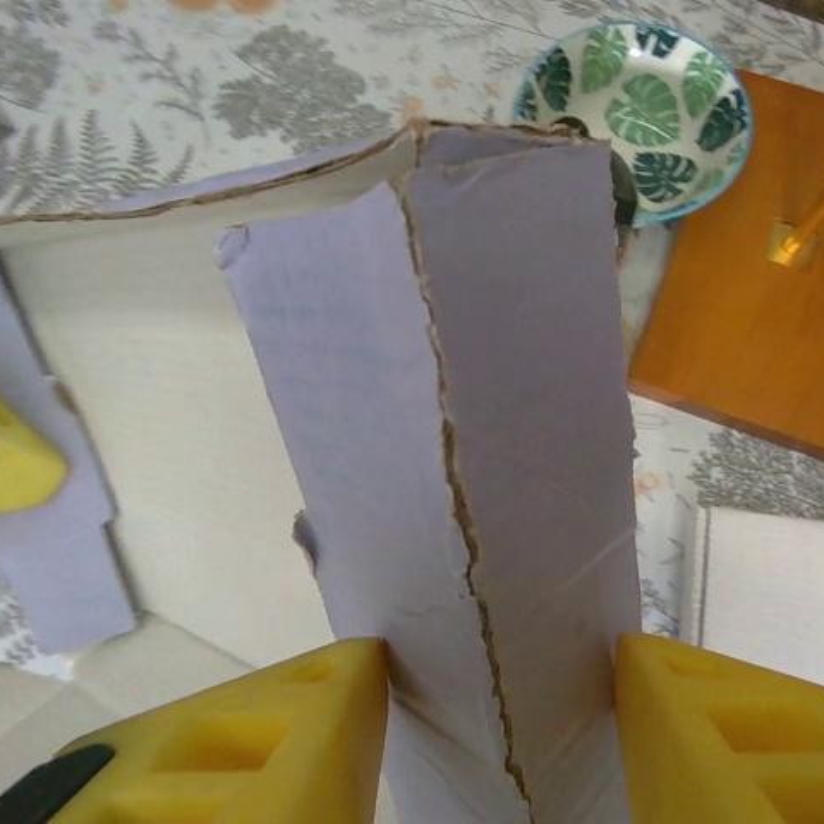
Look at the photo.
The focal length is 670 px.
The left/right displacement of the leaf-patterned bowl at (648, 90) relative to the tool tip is 9.2 centimeters right.
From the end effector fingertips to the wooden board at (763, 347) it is 29.9 centimeters.
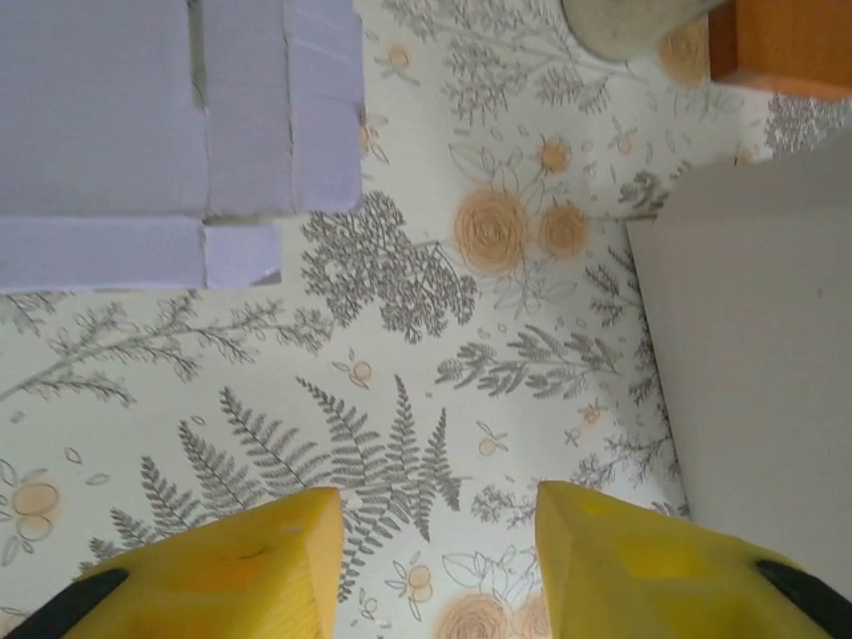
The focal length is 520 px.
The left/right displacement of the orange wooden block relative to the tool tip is 20.0 centimeters right.
